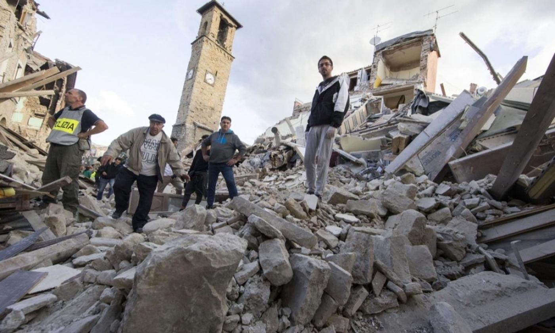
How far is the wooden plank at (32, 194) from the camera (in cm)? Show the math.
Edge pixels: (15, 191), (49, 194)
True size ≈ 38.5 cm
Apparent size = √((49 − 15)² + (194 − 191)²) = 34 px
Focal length ≈ 240 px
Depth = focal length × true size ÷ apparent size = 240 × 38.5 ÷ 34 = 271.8 cm
